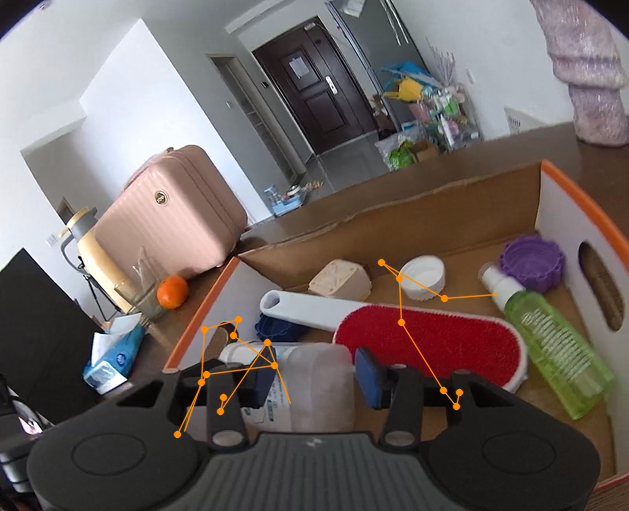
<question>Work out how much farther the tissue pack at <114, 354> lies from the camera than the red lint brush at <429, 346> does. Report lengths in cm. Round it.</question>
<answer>23</answer>
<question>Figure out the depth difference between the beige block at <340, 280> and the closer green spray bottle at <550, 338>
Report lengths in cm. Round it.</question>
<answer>13</answer>
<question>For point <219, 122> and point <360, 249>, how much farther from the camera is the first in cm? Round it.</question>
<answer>211</answer>
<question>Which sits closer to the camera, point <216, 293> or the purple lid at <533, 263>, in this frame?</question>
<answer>purple lid at <533, 263></answer>
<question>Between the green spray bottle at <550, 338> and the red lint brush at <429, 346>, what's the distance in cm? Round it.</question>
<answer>7</answer>
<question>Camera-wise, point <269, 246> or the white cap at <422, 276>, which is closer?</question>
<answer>white cap at <422, 276></answer>
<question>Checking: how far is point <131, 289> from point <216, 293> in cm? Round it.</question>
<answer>38</answer>
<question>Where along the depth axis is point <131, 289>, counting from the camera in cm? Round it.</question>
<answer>52</answer>
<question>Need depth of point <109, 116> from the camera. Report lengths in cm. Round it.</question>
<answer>218</answer>
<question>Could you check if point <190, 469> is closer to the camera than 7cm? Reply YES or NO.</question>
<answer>YES</answer>
